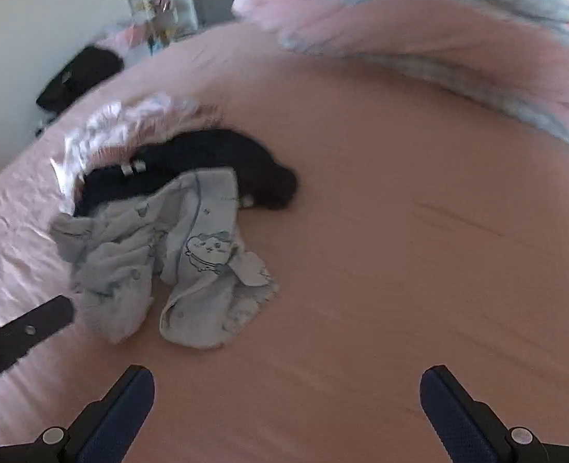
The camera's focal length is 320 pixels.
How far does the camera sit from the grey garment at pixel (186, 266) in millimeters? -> approx. 254 millimetres
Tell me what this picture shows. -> Crumpled grey, black and patterned fabric items lie in a row on a pinkish sheet, with parts of a dark gripper at the edges of the view.
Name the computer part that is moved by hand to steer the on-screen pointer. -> the mouse
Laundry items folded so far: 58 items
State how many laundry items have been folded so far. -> 58 items have been folded so far.
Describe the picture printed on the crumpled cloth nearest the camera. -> a cartoon animal face
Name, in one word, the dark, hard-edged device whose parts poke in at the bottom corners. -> gripper
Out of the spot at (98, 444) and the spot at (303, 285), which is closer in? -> the spot at (98, 444)
